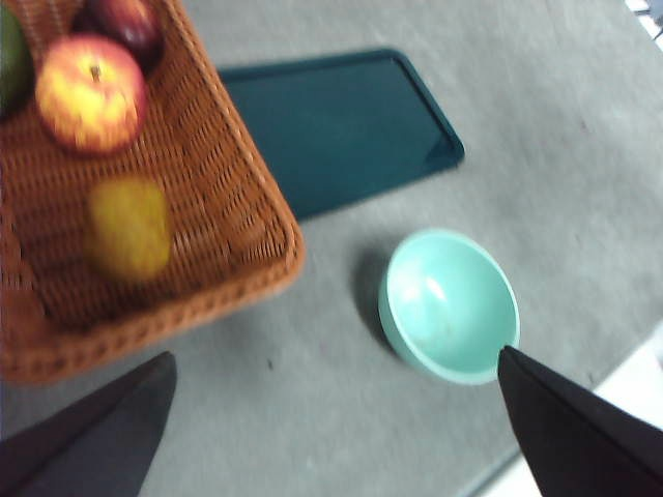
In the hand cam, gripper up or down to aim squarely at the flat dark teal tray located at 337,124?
Up.
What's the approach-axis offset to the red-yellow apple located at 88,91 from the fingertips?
0.210 m.
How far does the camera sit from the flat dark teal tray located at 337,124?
0.471 m.
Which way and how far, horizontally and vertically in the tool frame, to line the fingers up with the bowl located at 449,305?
0.099 m to the right, then 0.129 m down.
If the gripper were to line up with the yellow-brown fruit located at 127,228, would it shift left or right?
Left.
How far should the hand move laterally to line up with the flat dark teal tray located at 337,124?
0.003 m to the left.
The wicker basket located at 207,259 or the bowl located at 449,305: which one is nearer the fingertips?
The wicker basket.
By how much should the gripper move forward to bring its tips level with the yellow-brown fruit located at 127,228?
0.172 m.
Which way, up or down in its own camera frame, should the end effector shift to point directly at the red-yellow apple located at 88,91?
Up.
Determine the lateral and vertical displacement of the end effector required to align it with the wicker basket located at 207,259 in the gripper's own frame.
0.100 m to the left, then 0.061 m down.
